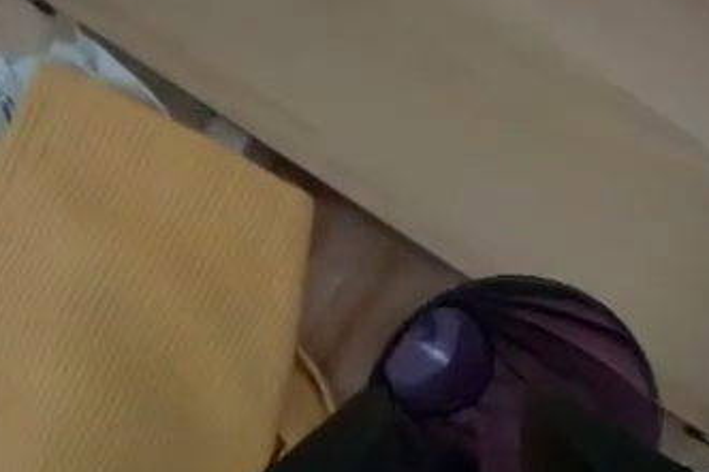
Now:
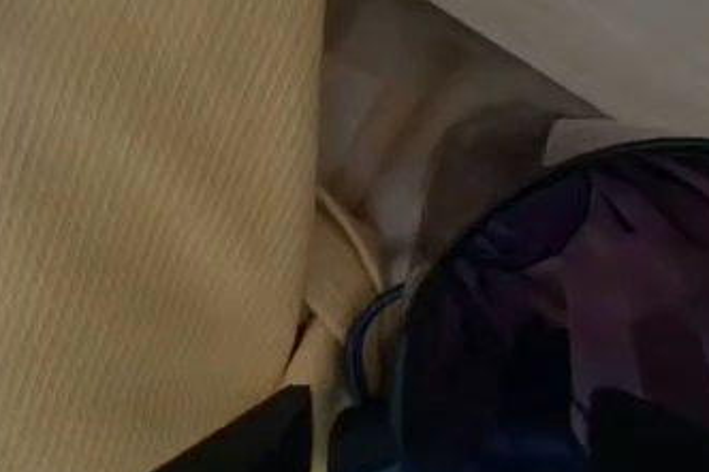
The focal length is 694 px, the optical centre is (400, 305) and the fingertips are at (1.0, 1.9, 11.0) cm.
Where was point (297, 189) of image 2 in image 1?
[284, 339]
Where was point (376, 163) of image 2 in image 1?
[336, 334]
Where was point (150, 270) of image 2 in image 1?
[170, 390]
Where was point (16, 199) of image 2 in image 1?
[81, 335]
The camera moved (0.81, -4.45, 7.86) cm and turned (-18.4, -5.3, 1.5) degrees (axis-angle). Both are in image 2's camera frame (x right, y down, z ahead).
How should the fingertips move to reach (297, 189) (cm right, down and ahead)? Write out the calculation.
Same point in image 1: (284, 339)
Lens distortion: small
With the camera's turn undone = (284, 339) rotated by (18.4, 5.3, -1.5) degrees = (345, 114)
Disparity in y = 114 - 189 = -75 px
Pixels from centre = 114 - 305 = -191 px
Depth = (focal length * move down - pixels from centre * move ahead) / disparity = (694 * (-4.45) - (-191) * 7.86) / (-75) = (-3088.3 - (-1501.26)) / (-75) = -1587.04 / (-75) = 21.2 cm
Right of the camera = (x - centre x) * depth / focal length = (297 - 400) * 21.2 / 694 = -3.1 cm
Down from the camera = (y - centre y) * depth / focal length = (189 - 305) * 21.2 / 694 = -3.5 cm
Offset = (right, down, depth) - fingertips = (-3.1, -3.5, 21.2) - (1.0, 1.9, 11.0) = (-4.1, -5.4, 10.2) cm
Would the fingertips close on that exact spot? no
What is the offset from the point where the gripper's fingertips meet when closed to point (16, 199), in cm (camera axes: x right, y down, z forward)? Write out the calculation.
Same point in image 1: (81, 335)
Lens distortion: small
With the camera's turn undone = (81, 335) rotated by (18.4, 5.3, -1.5) degrees = (144, 118)
Disparity in x = 144 - 16 = 128 px
Pixels from centre = 144 - 400 = -256 px
Depth = (focal length * move right - pixels from centre * move ahead) / disparity = (694 * 0.81 - (-256) * 7.86) / 128 = (562.14 - (-2012.16)) / 128 = 2574.3 / 128 = 20.1 cm
Right of the camera = (x - centre x) * depth / focal length = (16 - 400) * 20.1 / 694 = -11.1 cm
Down from the camera = (y - centre y) * depth / focal length = (199 - 305) * 20.1 / 694 = -3.1 cm
Offset = (right, down, depth) - fingertips = (-11.1, -3.1, 20.1) - (1.0, 1.9, 11.0) = (-12.1, -5.0, 9.1) cm
Would the fingertips close on that exact spot? no
